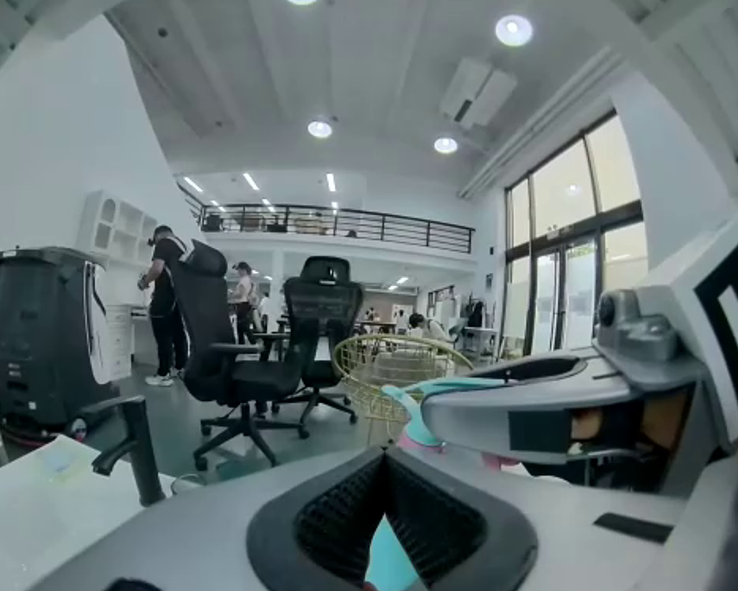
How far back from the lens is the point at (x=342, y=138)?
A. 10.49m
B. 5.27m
B. 5.27m
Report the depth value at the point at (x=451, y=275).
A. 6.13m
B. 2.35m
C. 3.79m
A. 6.13m
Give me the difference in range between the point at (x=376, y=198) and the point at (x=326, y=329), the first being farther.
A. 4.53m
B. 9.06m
A. 4.53m
